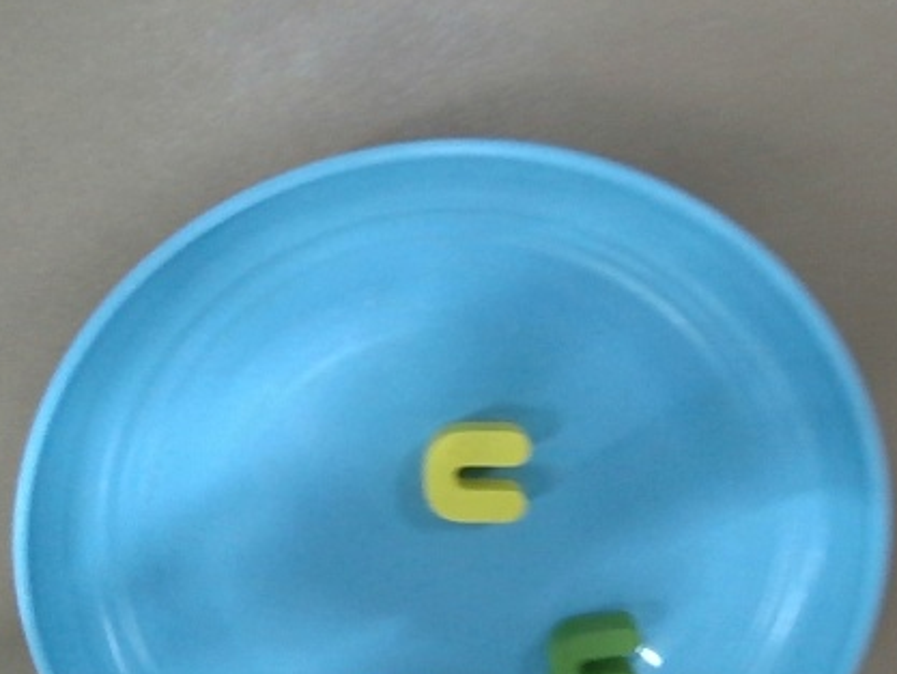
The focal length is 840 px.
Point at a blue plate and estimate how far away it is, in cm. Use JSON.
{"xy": [254, 466], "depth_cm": 19.4}
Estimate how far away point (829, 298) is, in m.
0.20
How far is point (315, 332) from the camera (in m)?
0.18
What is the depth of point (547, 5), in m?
0.17
